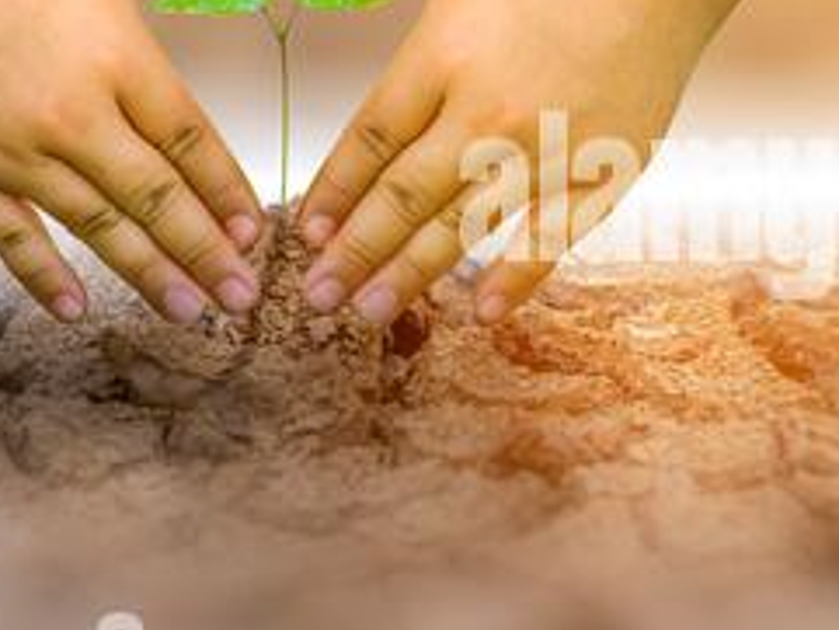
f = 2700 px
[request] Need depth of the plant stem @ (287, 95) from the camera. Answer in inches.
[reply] About 31.9 in.
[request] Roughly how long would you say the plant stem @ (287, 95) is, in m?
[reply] Looks like 0.055 m.
